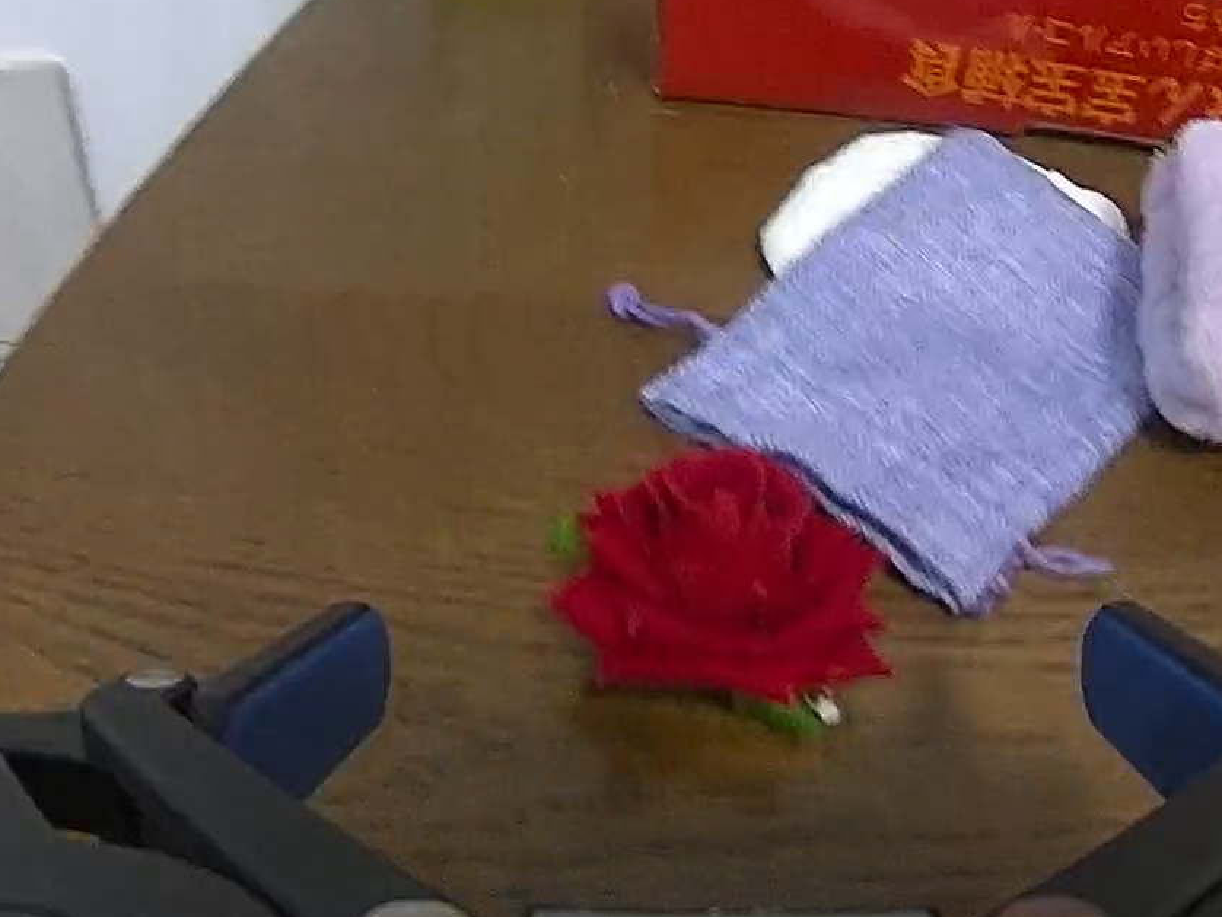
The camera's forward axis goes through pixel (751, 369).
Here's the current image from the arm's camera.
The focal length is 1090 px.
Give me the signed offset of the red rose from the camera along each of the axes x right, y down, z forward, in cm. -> (-0.4, 3.9, 17.6)
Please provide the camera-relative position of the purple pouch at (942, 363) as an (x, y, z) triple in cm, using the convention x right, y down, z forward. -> (5.0, 0.5, 26.1)
